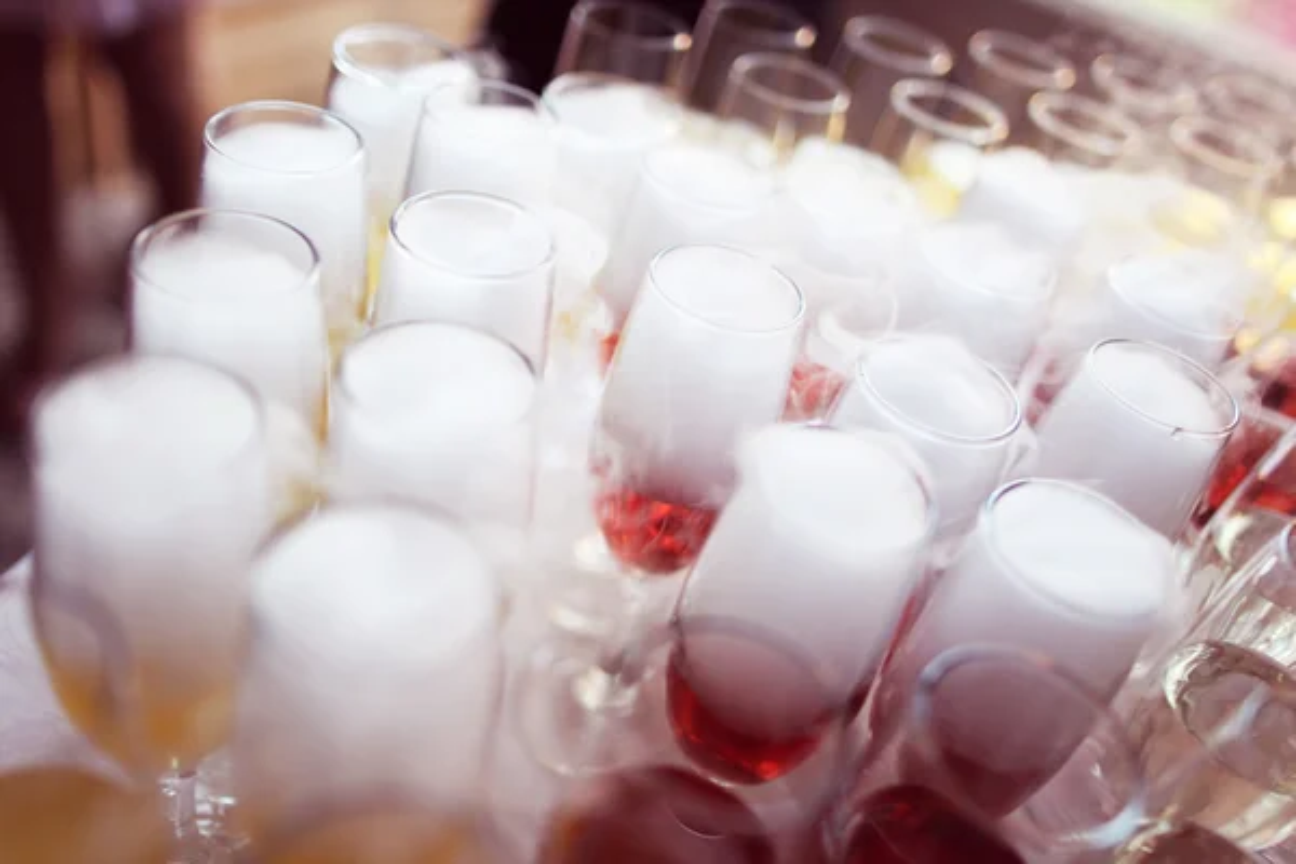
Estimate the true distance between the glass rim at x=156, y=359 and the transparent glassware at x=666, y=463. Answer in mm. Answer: 146 millimeters.
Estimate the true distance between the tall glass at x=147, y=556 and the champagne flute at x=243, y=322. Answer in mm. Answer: 82 millimeters.
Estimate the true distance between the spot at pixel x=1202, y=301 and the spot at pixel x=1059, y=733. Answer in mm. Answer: 260 millimeters.
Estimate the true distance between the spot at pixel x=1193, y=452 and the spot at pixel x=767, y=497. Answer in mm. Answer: 150 millimeters.
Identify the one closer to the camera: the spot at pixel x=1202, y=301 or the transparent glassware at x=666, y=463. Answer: The transparent glassware at x=666, y=463.
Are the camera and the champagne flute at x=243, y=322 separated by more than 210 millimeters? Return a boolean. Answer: True
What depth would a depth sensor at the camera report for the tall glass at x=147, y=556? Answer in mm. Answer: 403 millimeters.
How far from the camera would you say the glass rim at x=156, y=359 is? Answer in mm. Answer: 437 millimeters.
